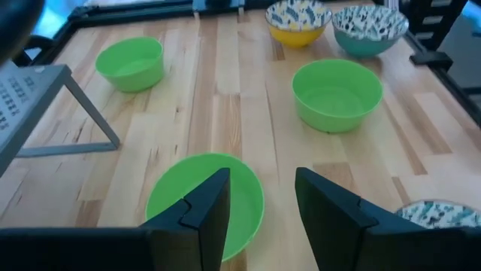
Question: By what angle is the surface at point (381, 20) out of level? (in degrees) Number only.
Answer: 65

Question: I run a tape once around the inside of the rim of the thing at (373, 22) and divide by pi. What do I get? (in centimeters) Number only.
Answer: 11

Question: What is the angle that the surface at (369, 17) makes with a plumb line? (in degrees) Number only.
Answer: 34

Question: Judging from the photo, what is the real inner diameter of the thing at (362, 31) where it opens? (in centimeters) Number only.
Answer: 11

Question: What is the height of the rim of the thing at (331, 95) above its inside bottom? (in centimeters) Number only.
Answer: 4

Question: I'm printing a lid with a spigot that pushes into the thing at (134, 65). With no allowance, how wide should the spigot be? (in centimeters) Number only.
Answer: 11

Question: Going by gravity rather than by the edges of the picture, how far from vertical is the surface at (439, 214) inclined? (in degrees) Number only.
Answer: 27

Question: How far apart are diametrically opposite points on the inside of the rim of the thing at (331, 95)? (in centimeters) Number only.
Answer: 11

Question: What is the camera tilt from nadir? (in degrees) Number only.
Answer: 39

